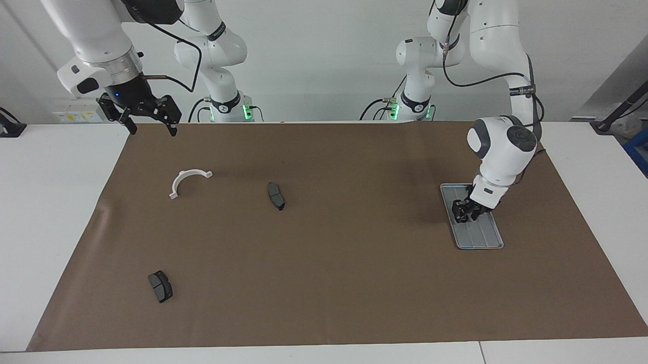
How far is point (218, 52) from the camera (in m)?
1.088
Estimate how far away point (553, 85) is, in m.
1.929
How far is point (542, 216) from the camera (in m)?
1.017
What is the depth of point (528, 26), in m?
1.622
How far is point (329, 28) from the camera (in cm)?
156.8
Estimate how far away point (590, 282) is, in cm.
89.6
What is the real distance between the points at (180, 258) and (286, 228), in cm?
31.6
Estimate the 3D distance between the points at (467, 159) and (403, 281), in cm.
54.2
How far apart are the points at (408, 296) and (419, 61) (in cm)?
81.2
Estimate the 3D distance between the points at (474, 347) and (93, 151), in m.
1.378
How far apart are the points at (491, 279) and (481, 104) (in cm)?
150.3
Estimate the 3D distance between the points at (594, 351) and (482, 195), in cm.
49.0
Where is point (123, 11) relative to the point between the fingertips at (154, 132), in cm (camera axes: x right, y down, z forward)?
5.2, -17.4, -19.0
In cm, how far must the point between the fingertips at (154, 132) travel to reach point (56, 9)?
30.3
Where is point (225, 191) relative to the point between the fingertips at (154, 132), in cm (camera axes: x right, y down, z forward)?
5.7, 14.8, 33.2
